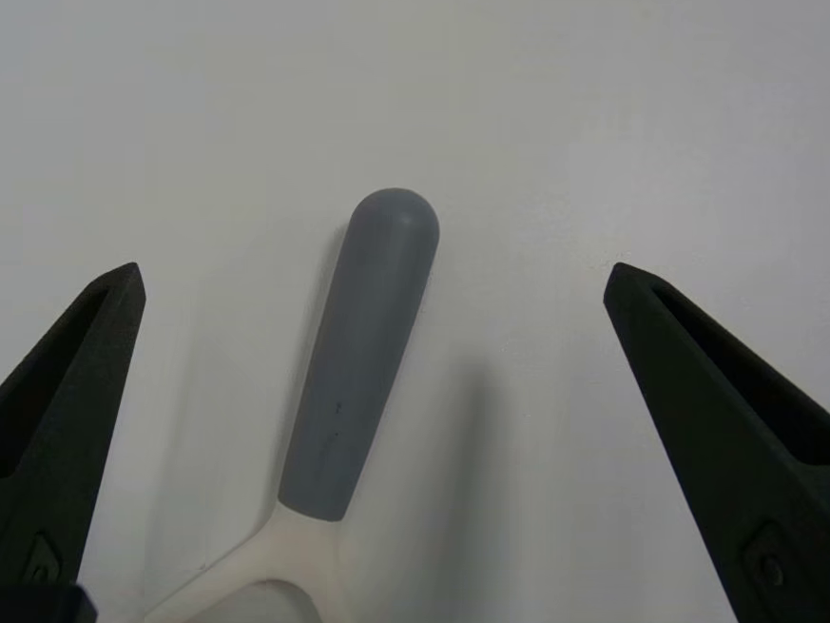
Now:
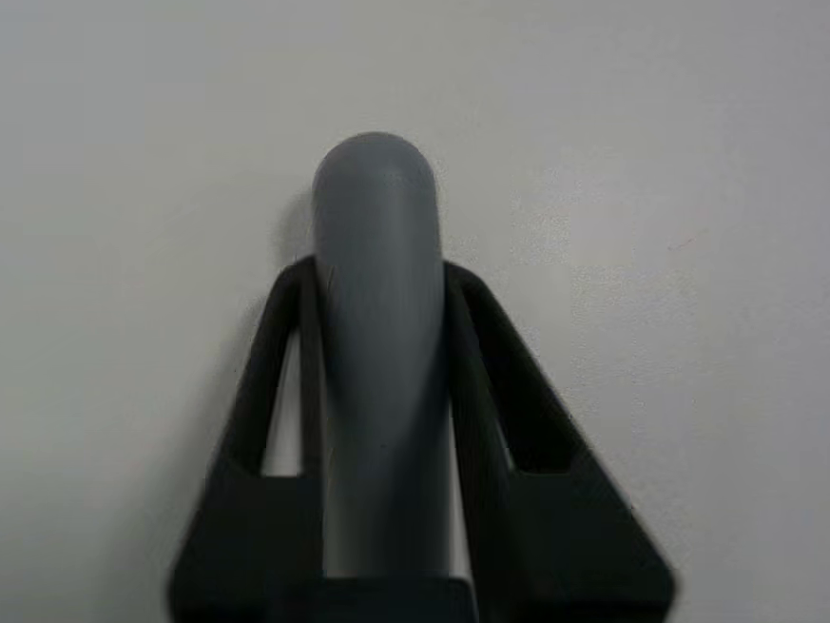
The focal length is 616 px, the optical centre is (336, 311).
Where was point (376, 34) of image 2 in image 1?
[376, 113]
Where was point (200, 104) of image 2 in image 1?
[249, 168]
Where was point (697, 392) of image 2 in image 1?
[607, 379]
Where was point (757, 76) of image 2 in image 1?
[669, 139]
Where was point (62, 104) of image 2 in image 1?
[153, 169]
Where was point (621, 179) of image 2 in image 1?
[557, 220]
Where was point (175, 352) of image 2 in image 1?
[230, 345]
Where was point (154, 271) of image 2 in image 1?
[216, 288]
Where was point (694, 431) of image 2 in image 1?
[604, 408]
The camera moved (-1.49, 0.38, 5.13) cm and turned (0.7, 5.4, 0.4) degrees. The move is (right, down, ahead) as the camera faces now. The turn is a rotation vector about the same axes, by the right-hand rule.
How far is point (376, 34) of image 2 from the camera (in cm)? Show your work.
Match in image 1: (376, 113)
Lens distortion: small
Corrected for the turn = (376, 113) rotated by (-0.7, -5.4, -0.4) degrees = (316, 122)
Parallax in y = 122 − 34 = 88 px
Pixels from centre = 122 − 311 = -189 px
Depth = (focal length × move down − pixels from centre × move ahead) ÷ parallax = (616 × 0.38 − (-189) × 5.13) ÷ 88 = (234.08 − (-969.57)) ÷ 88 = 1203.65 ÷ 88 = 13.7 cm
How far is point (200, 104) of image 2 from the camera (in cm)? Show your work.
Match in image 1: (249, 168)
Lens distortion: small
Corrected for the turn = (249, 168) rotated by (-0.7, -5.4, -0.4) degrees = (188, 174)
Parallax in y = 174 − 104 = 70 px
Pixels from centre = 174 − 311 = -137 px
Depth = (focal length × move down − pixels from centre × move ahead) ÷ parallax = (616 × 0.38 − (-137) × 5.13) ÷ 70 = (234.08 − (-702.81)) ÷ 70 = 936.89 ÷ 70 = 13.4 cm
